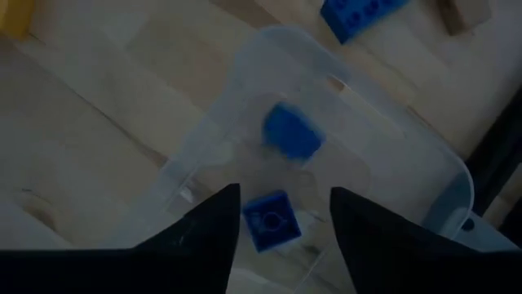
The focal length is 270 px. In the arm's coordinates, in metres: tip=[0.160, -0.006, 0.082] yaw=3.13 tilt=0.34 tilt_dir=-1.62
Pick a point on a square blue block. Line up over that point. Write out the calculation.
Square blue block: at (290, 134)
Where the gripper would land: (275, 170)
Error right in the picture ~ 0.009 m
Error up in the picture ~ 0.027 m
Picture right, in the arm's axes = (cos(yaw), sin(yaw)) = (cos(3.13), sin(3.13)) = (-1.000, 0.012)
Picture up, in the arm's axes = (-sin(yaw), cos(yaw)) = (-0.012, -1.000)
Move = error right * picture right + error up * picture up = 0.009 * (-1.000, 0.012) + 0.027 * (-0.012, -1.000) = (-0.009, -0.027) m
Target = tip + move = (0.160, -0.006) + (-0.009, -0.027) = (0.151, -0.033) m
Distance to move = sqrt((-0.009)**2 + (-0.027)**2) = 0.028 m
Lined up already (within 0.02 m)? 0.028 >= 0.02, so no
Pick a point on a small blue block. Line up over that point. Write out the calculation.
Small blue block: at (272, 224)
Where the gripper would land: (275, 170)
Error right in the picture ~ -0.003 m
Error up in the picture ~ -0.034 m
Picture right, in the arm's axes = (cos(yaw), sin(yaw)) = (cos(3.13), sin(3.13)) = (-1.000, 0.012)
Picture up, in the arm's axes = (-sin(yaw), cos(yaw)) = (-0.012, -1.000)
Move = error right * picture right + error up * picture up = -0.003 * (-1.000, 0.012) + (-0.034) * (-0.012, -1.000) = (0.003, 0.034) m
Target = tip + move = (0.160, -0.006) + (0.003, 0.034) = (0.163, 0.028) m
Distance to move = sqrt(0.003**2 + 0.034**2) = 0.034 m
Lined up already (within 0.02 m)? 0.034 >= 0.02, so no
